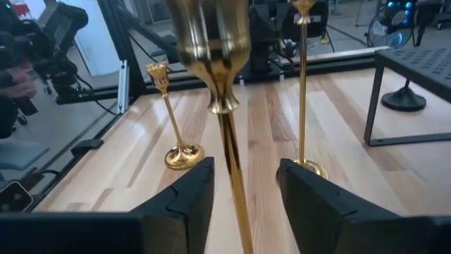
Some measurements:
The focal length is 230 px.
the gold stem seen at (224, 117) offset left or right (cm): left 1.1
